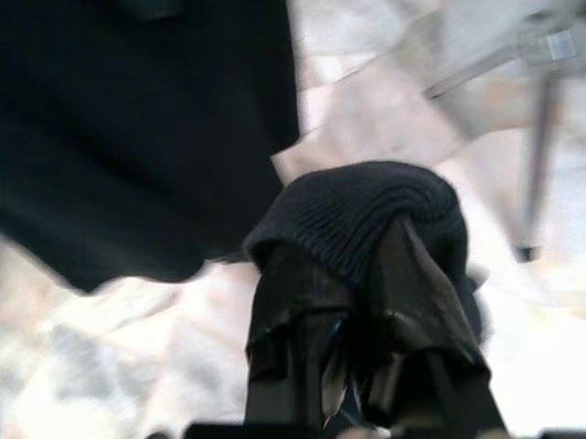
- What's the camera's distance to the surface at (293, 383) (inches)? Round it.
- 3 in.
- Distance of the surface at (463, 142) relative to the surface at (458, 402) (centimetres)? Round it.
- Around 81 cm.
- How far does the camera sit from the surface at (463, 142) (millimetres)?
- About 787 mm from the camera.
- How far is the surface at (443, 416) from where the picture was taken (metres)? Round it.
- That's 0.07 m.
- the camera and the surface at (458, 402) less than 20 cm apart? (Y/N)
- Y
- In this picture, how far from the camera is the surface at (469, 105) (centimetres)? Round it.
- I'd estimate 81 cm.
